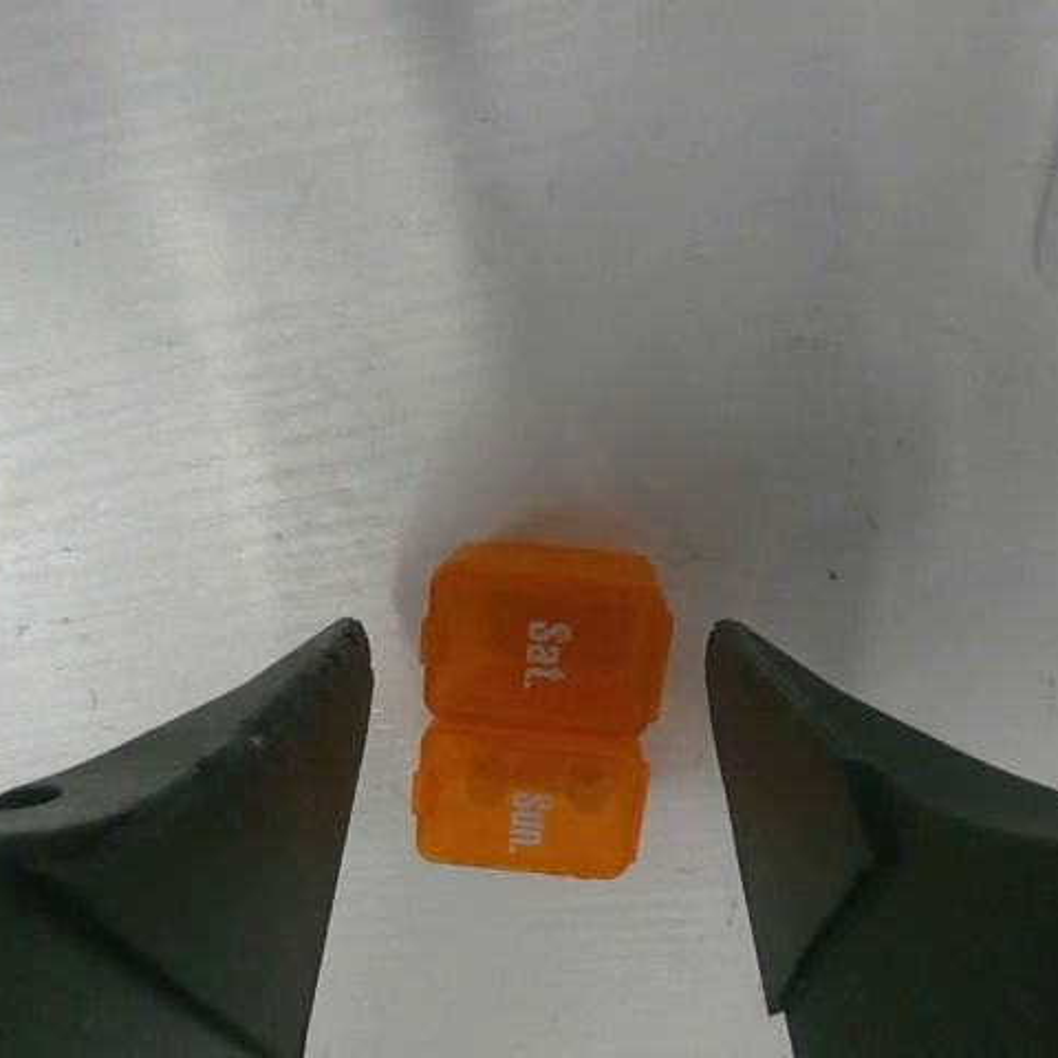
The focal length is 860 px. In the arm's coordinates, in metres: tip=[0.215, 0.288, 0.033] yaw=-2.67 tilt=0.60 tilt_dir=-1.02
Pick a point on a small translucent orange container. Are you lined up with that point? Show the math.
Small translucent orange container: at (547, 640)
Spot straight below the gripper: (539, 636)
Gap right in the picture ≈ 0.002 m
Gap up in the picture ≈ 0.002 m
Picture right, in the arm's axes = (cos(yaw), sin(yaw)) = (cos(-2.67), sin(-2.67)) = (-0.891, -0.454)
Picture up, in the arm's axes = (-sin(yaw), cos(yaw)) = (0.454, -0.891)
Move = gap right * picture right + gap up * picture up = 0.002 * (-0.891, -0.454) + 0.002 * (0.454, -0.891) = (-0.001, -0.003) m
New position = tip + move = (0.215, 0.288) + (-0.001, -0.003) = (0.214, 0.285) m
Length of the move = sqrt((-0.001)^2 + (-0.003)^2) = 0.003 m
Lined up (within 0.02 m)? 0.003 < 0.02, so yes
